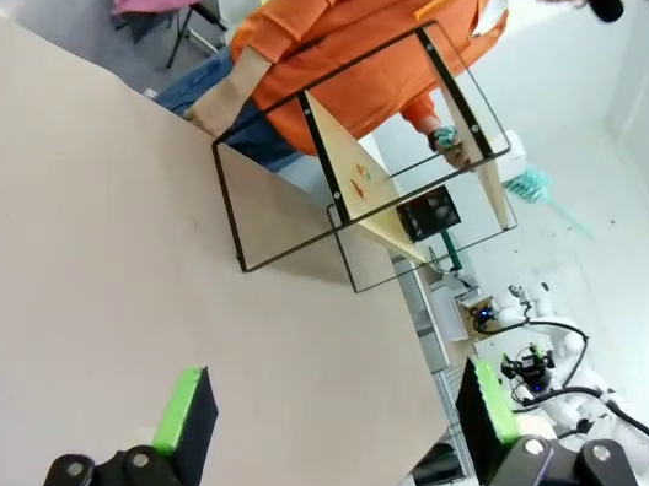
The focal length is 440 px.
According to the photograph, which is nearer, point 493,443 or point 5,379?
point 493,443

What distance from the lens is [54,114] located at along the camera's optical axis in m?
0.376

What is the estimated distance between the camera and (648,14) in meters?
2.240

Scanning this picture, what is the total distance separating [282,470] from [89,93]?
47.8cm

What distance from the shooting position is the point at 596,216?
3543 millimetres

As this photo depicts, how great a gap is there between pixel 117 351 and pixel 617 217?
4.192 m

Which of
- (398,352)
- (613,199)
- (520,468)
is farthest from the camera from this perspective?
(613,199)

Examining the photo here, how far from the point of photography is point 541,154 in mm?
4030

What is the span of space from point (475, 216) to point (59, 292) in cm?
423.9

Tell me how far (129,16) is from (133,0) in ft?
0.546

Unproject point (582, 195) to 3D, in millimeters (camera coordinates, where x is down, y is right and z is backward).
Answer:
(-470, 2412, -3676)

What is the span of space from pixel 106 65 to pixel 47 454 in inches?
81.19

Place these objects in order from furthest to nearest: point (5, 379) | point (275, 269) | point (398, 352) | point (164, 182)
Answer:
point (398, 352), point (275, 269), point (164, 182), point (5, 379)

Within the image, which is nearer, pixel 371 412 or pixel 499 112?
pixel 371 412

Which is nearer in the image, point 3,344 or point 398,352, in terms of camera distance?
point 3,344

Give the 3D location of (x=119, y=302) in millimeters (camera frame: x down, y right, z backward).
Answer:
(51, -182, -363)

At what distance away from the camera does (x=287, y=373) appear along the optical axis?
21.92 inches

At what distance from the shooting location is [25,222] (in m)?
0.302

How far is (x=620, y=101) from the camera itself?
3.202 m

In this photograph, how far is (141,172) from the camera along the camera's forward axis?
0.474 meters

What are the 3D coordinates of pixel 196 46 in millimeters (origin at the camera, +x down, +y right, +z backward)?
(-1288, -833, -2616)

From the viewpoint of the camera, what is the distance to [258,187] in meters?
0.742

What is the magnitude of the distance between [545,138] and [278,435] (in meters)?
4.111
